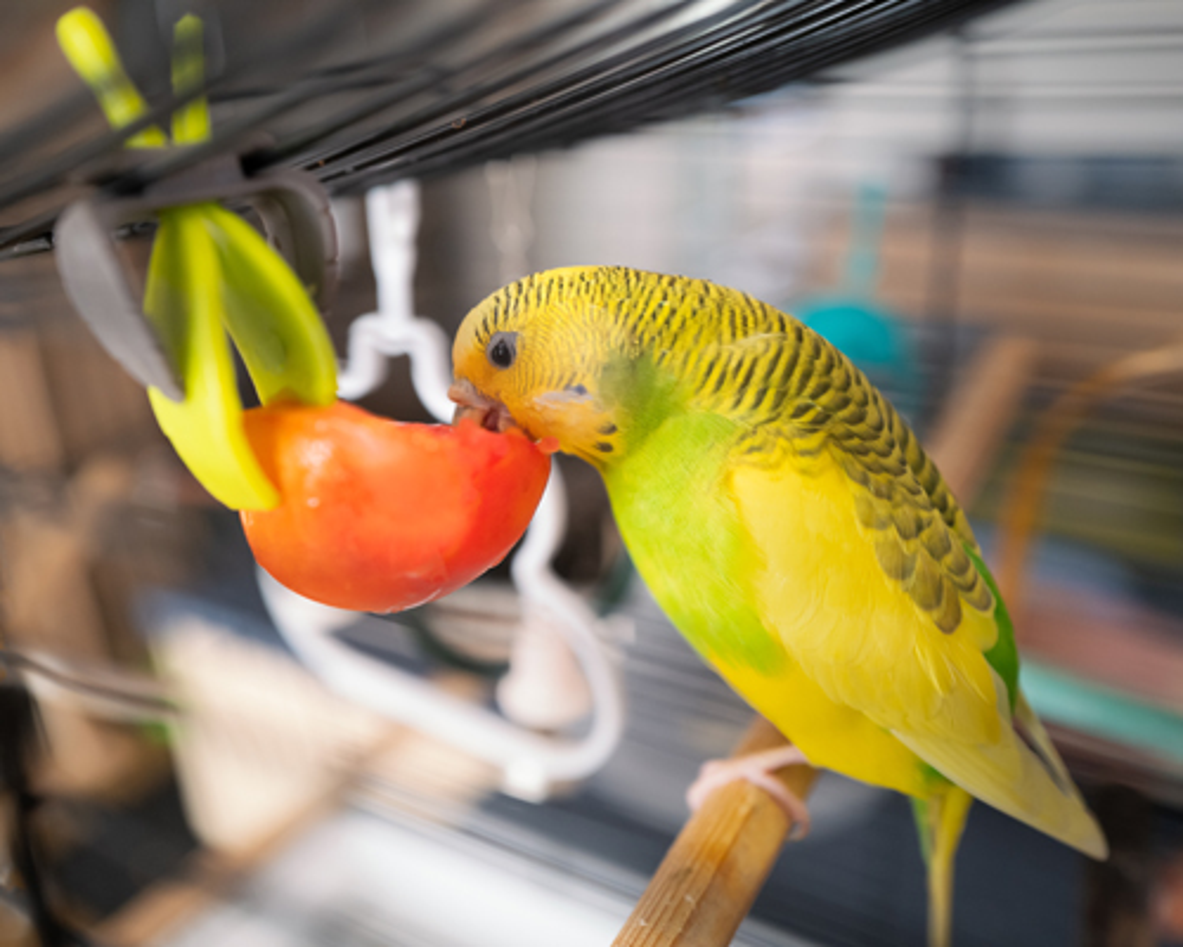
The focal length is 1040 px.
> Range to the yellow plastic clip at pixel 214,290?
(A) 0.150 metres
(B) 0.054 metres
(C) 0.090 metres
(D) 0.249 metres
A
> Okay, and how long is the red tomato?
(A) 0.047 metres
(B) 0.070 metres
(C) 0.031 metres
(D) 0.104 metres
A
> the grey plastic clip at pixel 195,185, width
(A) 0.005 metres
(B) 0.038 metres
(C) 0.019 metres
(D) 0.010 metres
B
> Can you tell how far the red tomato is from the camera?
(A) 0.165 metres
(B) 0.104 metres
A
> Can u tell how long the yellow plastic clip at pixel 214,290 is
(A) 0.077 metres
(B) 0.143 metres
A
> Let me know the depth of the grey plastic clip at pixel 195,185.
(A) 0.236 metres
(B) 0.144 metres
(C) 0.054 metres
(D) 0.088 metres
B
